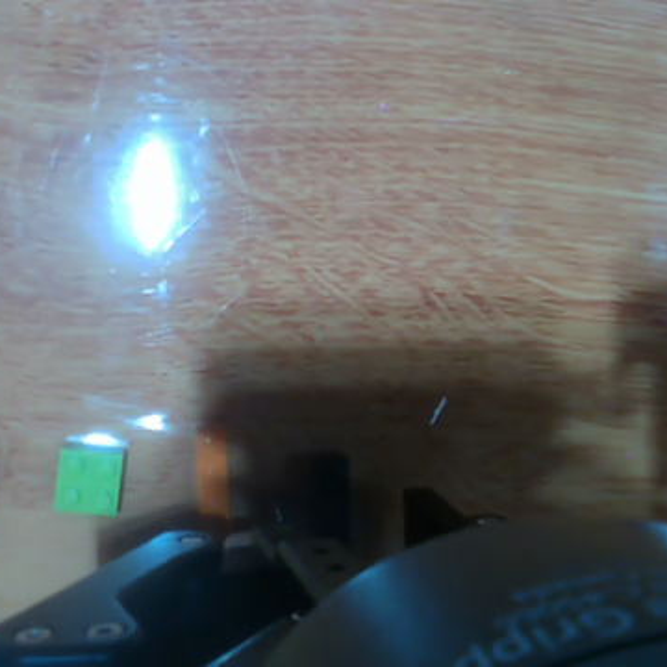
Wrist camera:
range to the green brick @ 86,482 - 214 mm
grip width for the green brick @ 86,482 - 16 mm
